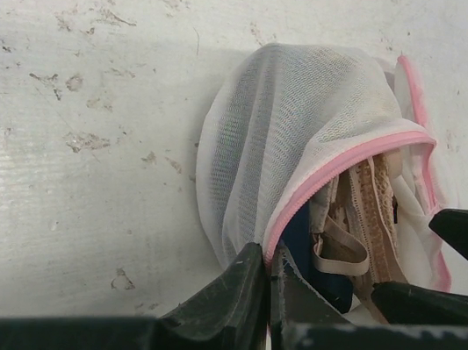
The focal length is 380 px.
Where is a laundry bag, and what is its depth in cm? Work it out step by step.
Pixel: (310, 120)
Edge pixels: (322, 230), (343, 47)
Apparent size = √((343 - 322)² + (230 - 47)²) = 184 px
True size ≈ 8.6 cm
Depth = focal length × true size / apparent size = 380 × 8.6 / 184 = 17.8 cm
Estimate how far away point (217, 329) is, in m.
0.068
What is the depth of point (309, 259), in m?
0.184
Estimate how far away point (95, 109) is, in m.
0.210
